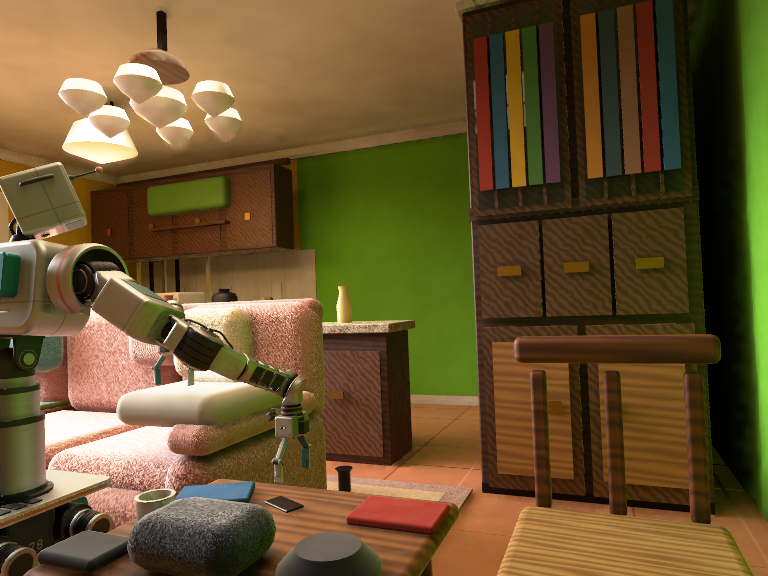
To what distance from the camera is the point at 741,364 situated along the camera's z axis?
2.79 metres

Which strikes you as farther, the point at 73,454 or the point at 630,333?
the point at 630,333

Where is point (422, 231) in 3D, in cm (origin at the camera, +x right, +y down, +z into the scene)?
(39.7, -58.3, 561.0)

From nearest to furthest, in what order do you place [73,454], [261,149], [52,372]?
[73,454] → [52,372] → [261,149]

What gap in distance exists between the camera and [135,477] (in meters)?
2.02

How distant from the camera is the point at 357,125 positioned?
549.5cm

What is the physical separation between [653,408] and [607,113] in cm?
144.6

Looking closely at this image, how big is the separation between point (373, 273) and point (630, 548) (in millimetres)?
4746

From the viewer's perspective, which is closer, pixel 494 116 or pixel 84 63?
pixel 494 116

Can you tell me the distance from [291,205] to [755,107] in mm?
4276

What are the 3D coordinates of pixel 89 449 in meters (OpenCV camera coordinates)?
(-1.206, 0.661, 2.227)

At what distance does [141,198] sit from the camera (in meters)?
6.11

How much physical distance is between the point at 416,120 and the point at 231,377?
4.48 metres

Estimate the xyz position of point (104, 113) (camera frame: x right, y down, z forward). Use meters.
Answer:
(-1.689, -1.054, 3.286)

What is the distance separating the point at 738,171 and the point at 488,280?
131.3 centimetres

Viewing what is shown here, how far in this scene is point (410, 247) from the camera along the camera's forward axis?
5657 mm

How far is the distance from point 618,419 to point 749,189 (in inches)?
69.00

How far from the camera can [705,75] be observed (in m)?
3.33

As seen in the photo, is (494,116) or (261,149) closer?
(494,116)

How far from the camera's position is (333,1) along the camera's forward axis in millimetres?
3227

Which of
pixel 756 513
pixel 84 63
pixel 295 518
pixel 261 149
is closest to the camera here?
pixel 295 518

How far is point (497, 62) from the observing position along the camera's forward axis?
2.87 m

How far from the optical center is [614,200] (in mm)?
2685
